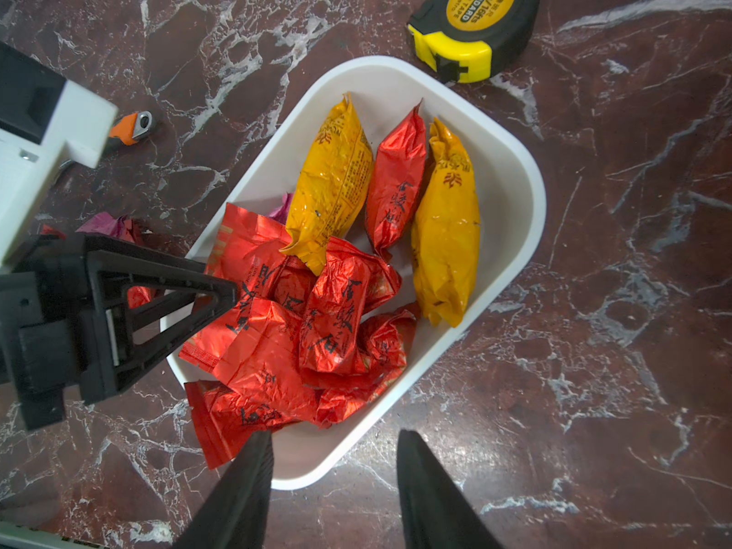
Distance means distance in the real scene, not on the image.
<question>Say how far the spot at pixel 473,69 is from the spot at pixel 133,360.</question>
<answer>26.9 centimetres</answer>
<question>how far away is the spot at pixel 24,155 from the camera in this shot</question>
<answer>It's about 11.7 centimetres away.</answer>
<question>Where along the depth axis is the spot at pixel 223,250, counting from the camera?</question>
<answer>20.4 centimetres or so.</answer>
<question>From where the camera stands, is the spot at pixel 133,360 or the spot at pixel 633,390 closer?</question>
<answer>the spot at pixel 133,360</answer>
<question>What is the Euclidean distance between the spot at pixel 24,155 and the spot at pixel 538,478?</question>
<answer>~32.6 centimetres</answer>
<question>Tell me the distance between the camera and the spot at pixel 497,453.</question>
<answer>I'd estimate 22.2 centimetres.</answer>
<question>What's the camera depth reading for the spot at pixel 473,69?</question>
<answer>Depth: 22.1 centimetres.</answer>
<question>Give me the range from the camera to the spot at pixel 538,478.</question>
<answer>It's roughly 21.6 centimetres from the lens.</answer>
